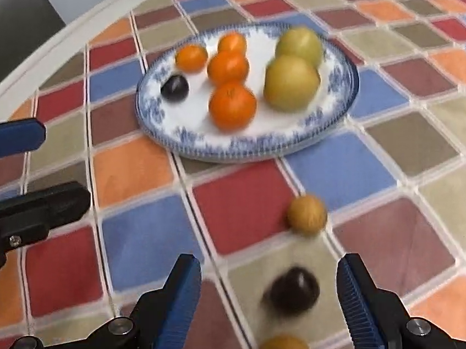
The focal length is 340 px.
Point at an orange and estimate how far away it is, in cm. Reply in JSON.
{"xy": [231, 103], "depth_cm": 26.6}
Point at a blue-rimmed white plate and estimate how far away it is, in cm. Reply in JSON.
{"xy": [182, 126], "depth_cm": 28.8}
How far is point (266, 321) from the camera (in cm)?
18.9
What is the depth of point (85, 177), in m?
0.266
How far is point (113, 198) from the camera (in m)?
0.251
